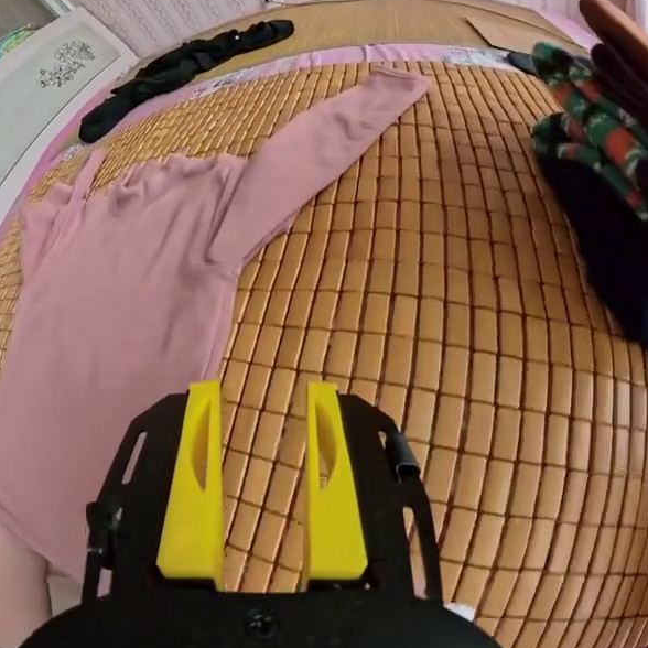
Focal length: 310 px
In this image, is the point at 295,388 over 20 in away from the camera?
no
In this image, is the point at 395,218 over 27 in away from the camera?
no
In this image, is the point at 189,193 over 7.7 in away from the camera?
yes
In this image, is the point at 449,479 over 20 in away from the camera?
no
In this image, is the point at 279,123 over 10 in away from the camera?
yes
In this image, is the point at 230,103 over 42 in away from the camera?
no
